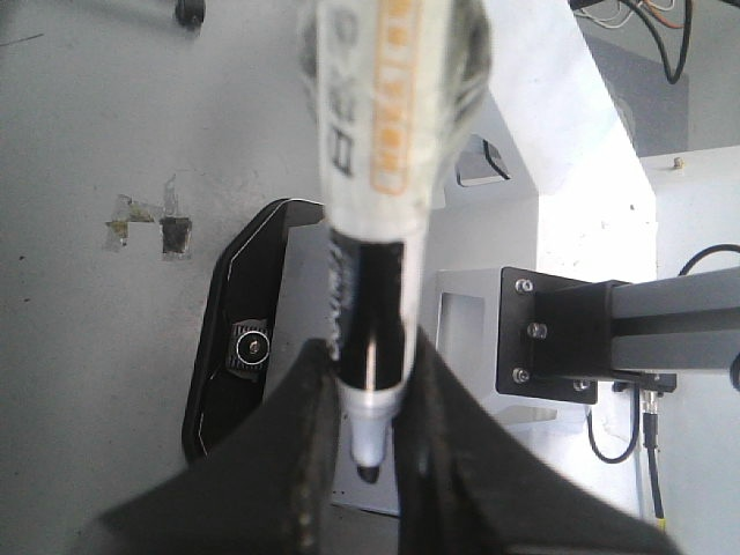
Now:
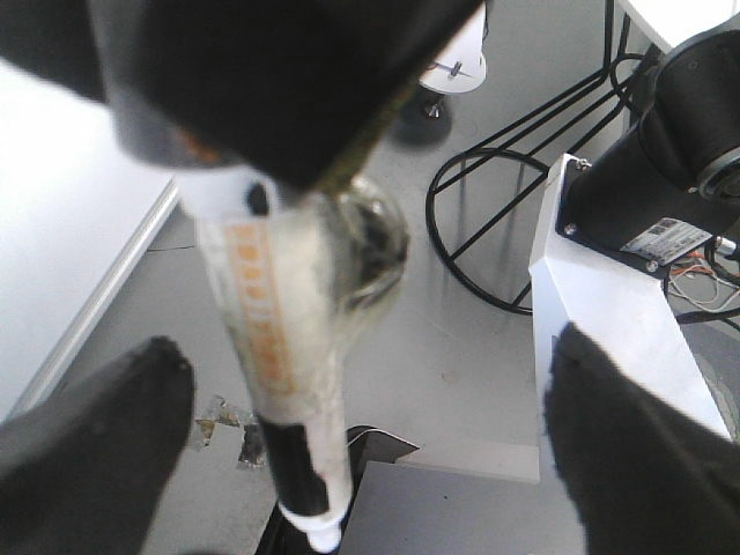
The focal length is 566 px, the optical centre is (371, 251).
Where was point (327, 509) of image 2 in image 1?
moved
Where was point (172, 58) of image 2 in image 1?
moved
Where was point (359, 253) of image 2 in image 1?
moved
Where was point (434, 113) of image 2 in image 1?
out of view
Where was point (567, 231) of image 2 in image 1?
out of view
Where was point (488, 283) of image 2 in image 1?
hidden
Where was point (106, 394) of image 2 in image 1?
out of view
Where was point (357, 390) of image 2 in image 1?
[270, 166]
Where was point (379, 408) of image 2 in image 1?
[296, 180]
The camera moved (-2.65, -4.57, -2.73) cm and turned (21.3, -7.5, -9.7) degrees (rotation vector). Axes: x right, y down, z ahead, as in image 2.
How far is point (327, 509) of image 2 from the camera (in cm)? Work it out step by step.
Same point in image 1: it moved, so can't triangulate
Estimated depth ~ 10.5 cm
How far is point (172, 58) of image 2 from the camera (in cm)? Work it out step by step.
Same point in image 1: it moved, so can't triangulate
Estimated depth ~ 5.2 cm
